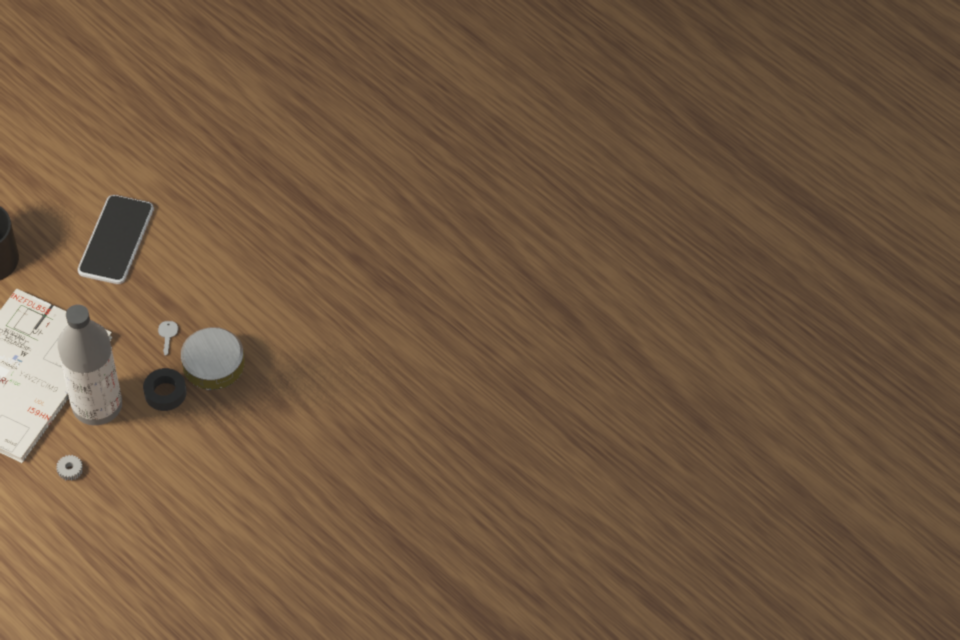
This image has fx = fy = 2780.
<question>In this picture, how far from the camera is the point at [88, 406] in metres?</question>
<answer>Maybe 3.71 meters.</answer>
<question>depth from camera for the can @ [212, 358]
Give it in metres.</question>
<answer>Its depth is about 3.77 meters.</answer>
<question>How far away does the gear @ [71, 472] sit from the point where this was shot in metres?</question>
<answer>Roughly 3.70 meters.</answer>
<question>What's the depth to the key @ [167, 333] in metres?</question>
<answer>About 3.83 meters.</answer>
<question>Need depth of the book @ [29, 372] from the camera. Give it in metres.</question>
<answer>Looks like 3.78 meters.</answer>
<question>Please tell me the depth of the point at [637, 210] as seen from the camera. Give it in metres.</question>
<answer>I'd estimate 3.95 meters.</answer>
